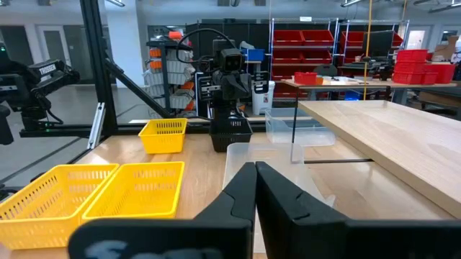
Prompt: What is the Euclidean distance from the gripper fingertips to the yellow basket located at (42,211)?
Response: It measures 408 mm.

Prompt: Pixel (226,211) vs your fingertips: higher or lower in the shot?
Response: Pixel (226,211) is lower in the shot.

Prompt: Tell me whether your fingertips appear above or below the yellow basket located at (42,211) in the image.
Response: In the image, the fingertips are above the yellow basket located at (42,211).

